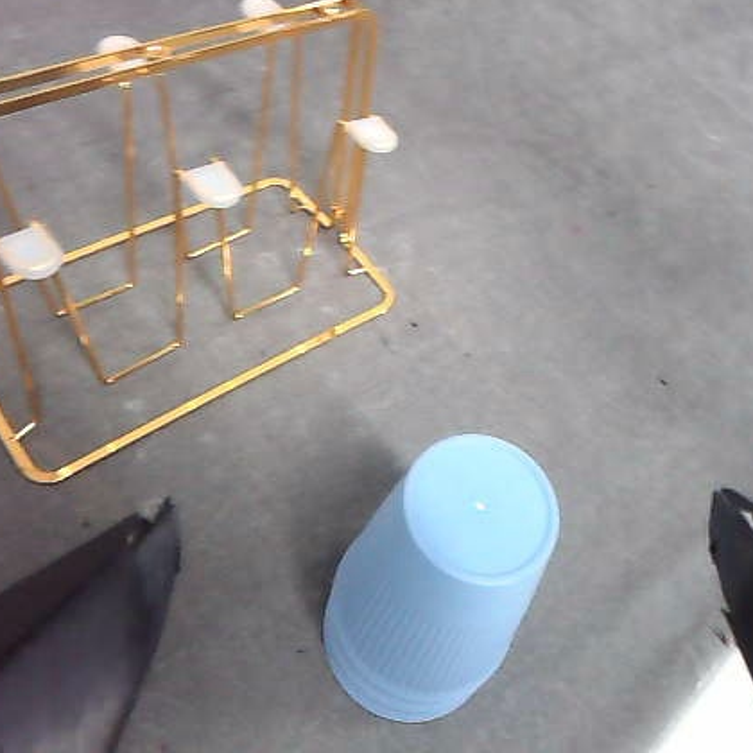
in gripper-cam coordinates, is the blue ribbed cup an up move or a down move? Tell me briefly.
Answer:
I'd say down.
Tool tip moves 30 cm along its heading. Still short of the blue ribbed cup afterwards?
Answer:
No.
sideways move needed to align with the blue ribbed cup? Tell me briefly.
Answer:
Probably 0.5 cm left.
